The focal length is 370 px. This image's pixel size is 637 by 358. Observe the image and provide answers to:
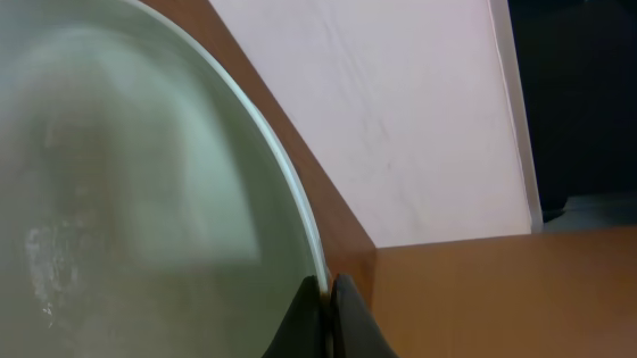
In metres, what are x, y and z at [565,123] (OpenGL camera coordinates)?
(0.443, 0.100, -0.654)

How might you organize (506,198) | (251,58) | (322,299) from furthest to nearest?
(506,198), (251,58), (322,299)

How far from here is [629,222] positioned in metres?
0.736

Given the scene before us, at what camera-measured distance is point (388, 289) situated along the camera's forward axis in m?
0.866

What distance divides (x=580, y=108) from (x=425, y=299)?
1.570 ft

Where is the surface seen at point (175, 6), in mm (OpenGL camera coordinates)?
(-186, 226, -473)

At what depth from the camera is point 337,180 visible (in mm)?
785

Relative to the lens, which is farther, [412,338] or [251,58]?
[412,338]

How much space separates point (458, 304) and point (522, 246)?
0.188 metres

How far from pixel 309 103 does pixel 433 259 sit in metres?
0.479

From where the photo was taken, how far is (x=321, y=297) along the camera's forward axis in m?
0.083

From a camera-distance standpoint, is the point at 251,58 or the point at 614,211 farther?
the point at 614,211

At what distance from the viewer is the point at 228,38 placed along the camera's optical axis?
562mm

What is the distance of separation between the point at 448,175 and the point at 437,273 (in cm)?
24.9

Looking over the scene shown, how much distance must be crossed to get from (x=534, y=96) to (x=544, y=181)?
22.7 centimetres

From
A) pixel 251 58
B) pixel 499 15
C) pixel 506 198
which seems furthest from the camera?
pixel 506 198

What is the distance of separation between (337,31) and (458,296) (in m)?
0.595

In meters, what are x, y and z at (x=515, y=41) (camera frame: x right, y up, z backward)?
(0.301, 0.210, -0.555)

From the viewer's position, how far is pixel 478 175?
71.0cm

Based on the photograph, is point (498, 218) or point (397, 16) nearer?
point (397, 16)

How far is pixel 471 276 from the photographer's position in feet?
2.626

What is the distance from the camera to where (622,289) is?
0.671 meters

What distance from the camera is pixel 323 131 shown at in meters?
0.690
